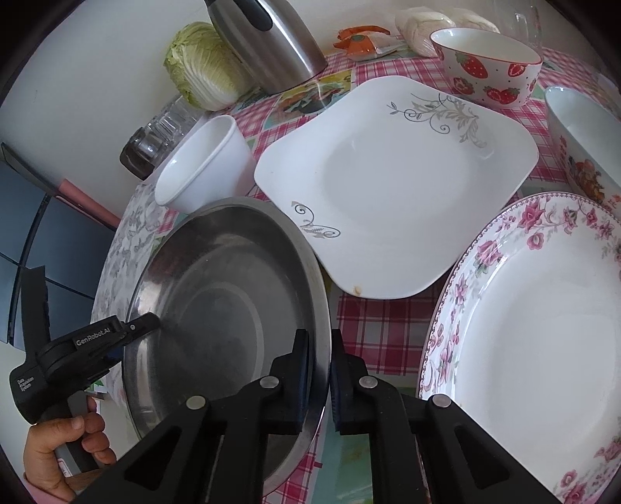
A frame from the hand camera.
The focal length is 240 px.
Is the point at (351, 356) less than 8 inches away from where the picture was taken?

Yes.

camera to the square white plate seen at (388, 186) distance pls
I need it in inches.

5.9 inches.

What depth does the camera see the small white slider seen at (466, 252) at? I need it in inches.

No small white slider visible.

Give a pixel on a round steel plate, and its distance along the optical axis in inches.

(217, 302), 7.1 inches

